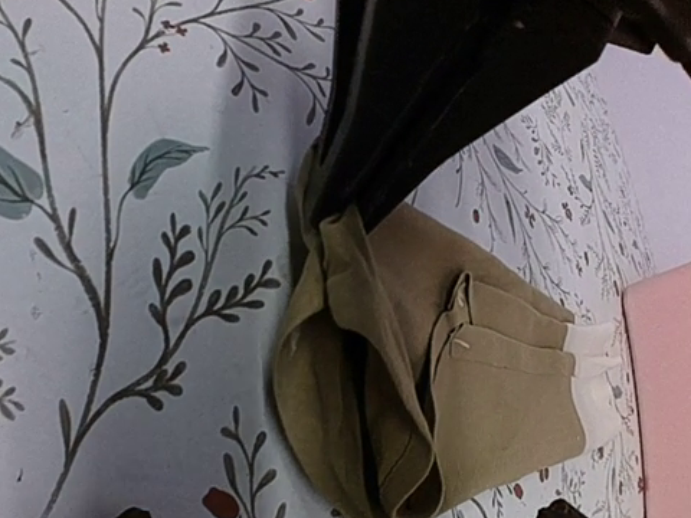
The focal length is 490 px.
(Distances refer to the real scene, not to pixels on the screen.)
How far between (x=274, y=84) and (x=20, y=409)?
0.13 m

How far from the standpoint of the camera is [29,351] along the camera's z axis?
8.8 cm

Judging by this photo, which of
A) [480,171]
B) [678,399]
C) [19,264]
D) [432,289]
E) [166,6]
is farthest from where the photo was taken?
[678,399]

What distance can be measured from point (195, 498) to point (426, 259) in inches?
4.58

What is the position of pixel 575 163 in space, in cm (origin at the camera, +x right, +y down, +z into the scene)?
(20.4, -8.7, 40.0)

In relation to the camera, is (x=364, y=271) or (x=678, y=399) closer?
(x=364, y=271)

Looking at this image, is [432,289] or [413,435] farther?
[432,289]

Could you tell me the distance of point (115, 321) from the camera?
0.10 m

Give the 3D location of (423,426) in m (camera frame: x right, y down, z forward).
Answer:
(0.020, 0.041, 0.115)

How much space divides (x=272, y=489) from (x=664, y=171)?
66.6 cm

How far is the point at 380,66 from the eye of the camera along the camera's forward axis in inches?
3.39

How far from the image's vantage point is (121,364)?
10.2cm

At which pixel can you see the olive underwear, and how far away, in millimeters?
(467, 361), 182 millimeters

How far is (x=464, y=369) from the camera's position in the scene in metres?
0.18

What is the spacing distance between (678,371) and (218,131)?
1.254ft

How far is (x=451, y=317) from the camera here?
180 millimetres

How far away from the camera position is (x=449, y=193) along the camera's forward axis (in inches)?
8.75

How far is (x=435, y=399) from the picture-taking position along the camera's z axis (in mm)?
159
